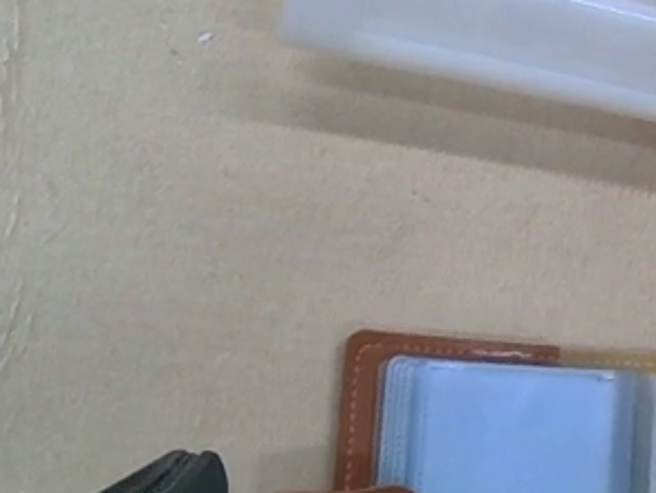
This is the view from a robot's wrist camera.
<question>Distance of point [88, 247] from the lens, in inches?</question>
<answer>9.3</answer>
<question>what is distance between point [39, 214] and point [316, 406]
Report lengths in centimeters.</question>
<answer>7.8</answer>
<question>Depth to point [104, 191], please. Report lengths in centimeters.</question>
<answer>23.8</answer>
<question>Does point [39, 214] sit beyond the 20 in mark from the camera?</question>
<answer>no</answer>
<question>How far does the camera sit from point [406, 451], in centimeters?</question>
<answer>23.8</answer>
